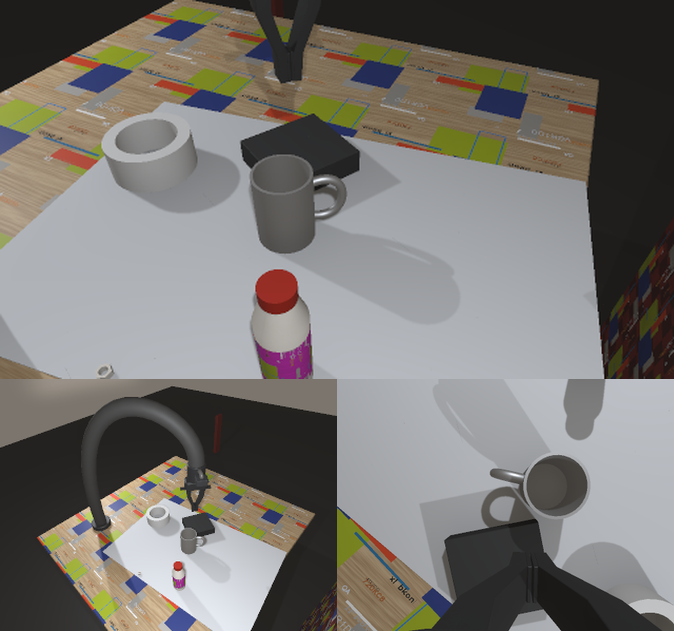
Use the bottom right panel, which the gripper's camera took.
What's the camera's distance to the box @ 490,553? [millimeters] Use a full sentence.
The camera is separated from the box @ 490,553 by 294 mm.
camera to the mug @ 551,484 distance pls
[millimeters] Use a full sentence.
The mug @ 551,484 is at a depth of 317 mm.
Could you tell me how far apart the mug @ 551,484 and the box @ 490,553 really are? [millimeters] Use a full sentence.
The distance from the mug @ 551,484 to the box @ 490,553 is 118 mm.
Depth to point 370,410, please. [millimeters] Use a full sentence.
The distance from the camera to point 370,410 is 318 mm.
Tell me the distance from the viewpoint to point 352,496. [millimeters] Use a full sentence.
The depth of point 352,496 is 326 mm.
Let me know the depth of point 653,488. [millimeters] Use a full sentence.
The depth of point 653,488 is 319 mm.
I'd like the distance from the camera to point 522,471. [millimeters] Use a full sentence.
The z-distance from the camera to point 522,471 is 320 mm.
